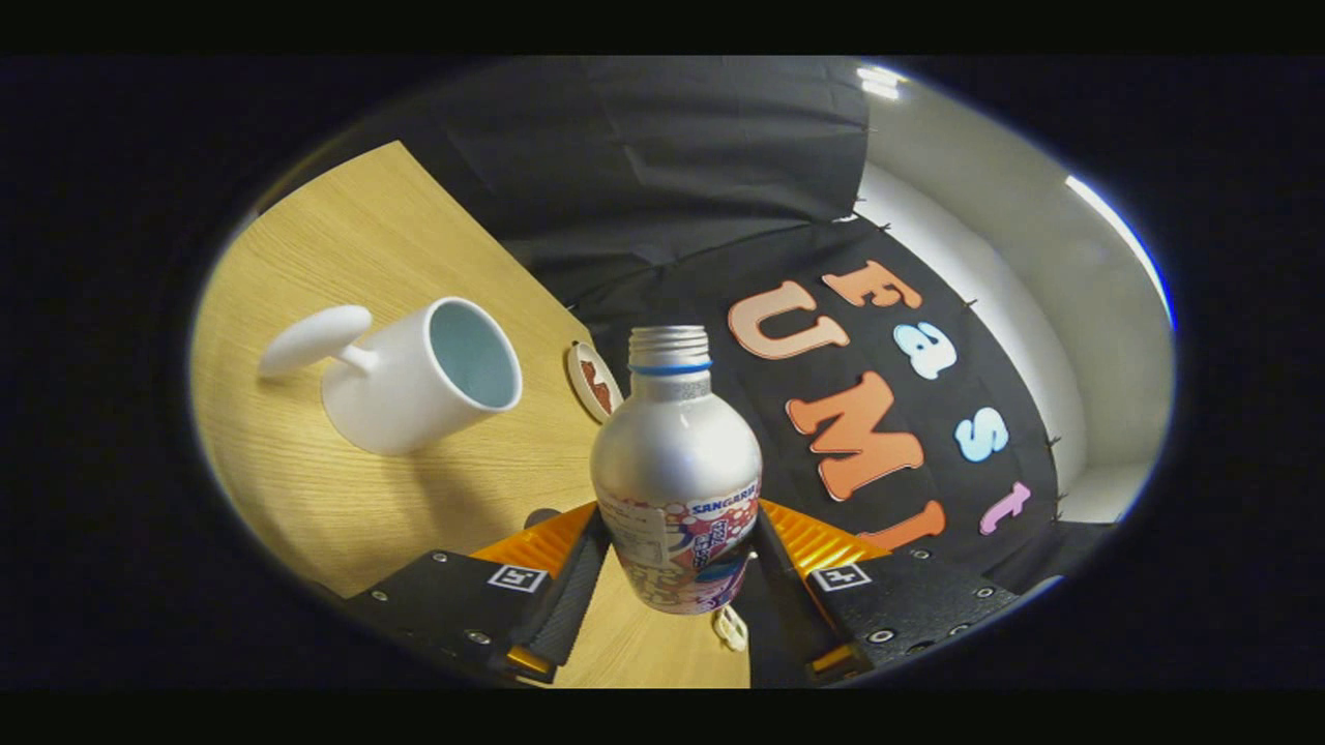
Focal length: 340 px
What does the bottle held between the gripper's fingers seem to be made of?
It seems to be made of metal.
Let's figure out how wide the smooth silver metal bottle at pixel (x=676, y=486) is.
60 millimetres
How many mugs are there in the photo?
There is one mug.
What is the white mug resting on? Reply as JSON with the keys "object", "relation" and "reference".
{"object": "white mug", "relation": "on", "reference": "table"}
